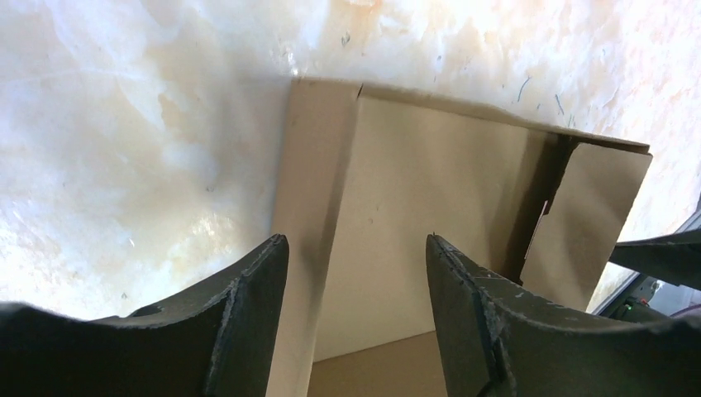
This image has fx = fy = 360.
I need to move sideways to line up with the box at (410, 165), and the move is 1.3 in to the right.
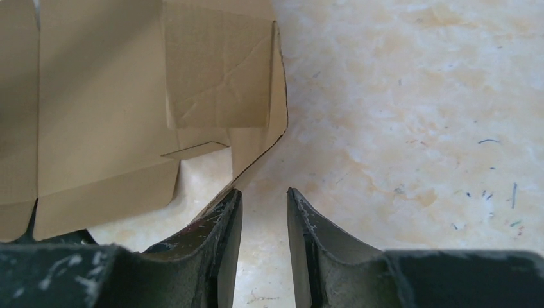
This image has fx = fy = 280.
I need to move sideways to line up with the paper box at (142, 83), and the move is 6.3 in to the left.
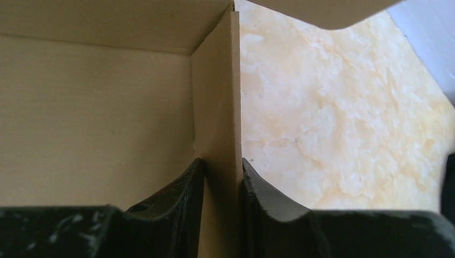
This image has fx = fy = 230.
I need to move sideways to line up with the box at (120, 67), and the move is 2.5 in to the left.
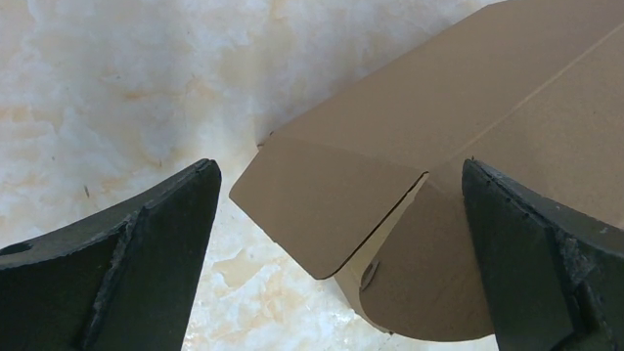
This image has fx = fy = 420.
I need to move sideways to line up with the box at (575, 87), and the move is 4.0 in to the right.
